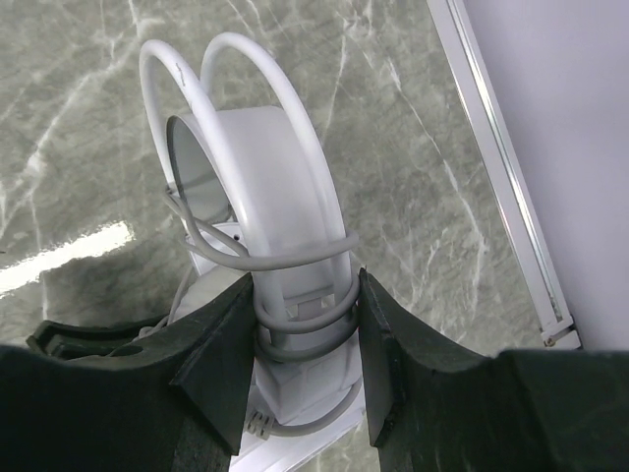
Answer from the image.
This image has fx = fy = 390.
Input: Give the 3D distance separating pixel (x=276, y=197) and pixel (x=365, y=308). No need to be exact.
Output: ~5 cm
Input: From this vantage point, how far off is pixel (x=495, y=285)? No need to be exact.
Output: ~40 cm
Input: Could you estimate how far pixel (x=293, y=362) is from the camera? No need to be exact.
Output: ~13 cm
Input: What is the depth value of pixel (x=421, y=447)? No need to be exact.
Output: ~7 cm
Input: Let me know the depth of pixel (x=276, y=197). No need to be exact.
Output: ~13 cm
